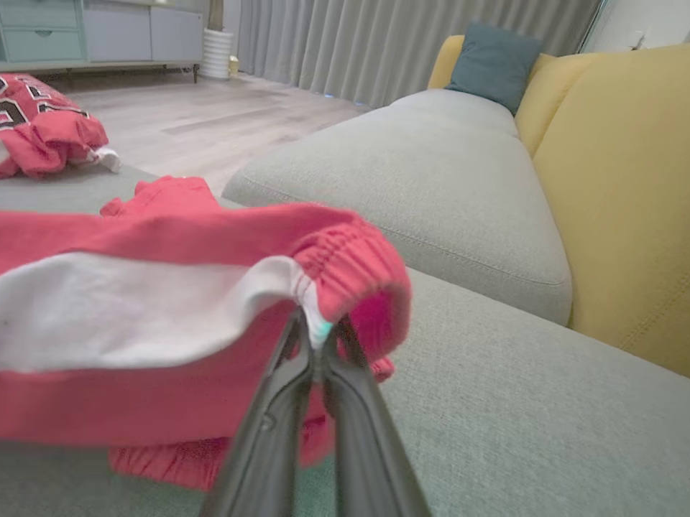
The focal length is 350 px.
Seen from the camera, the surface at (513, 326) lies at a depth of 30.0 cm.
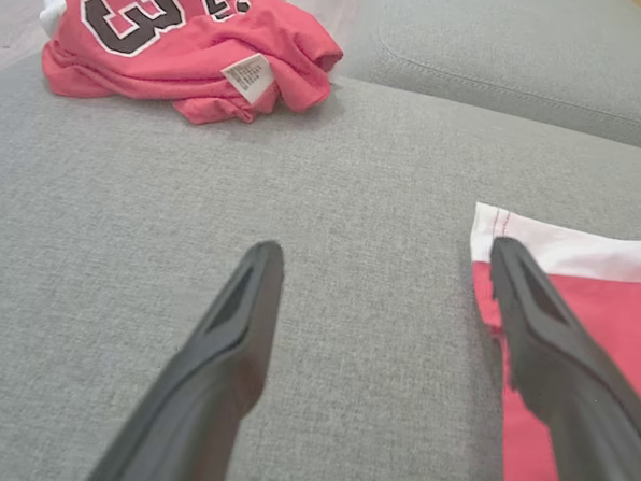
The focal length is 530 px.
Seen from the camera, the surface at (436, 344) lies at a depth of 22.0 cm.
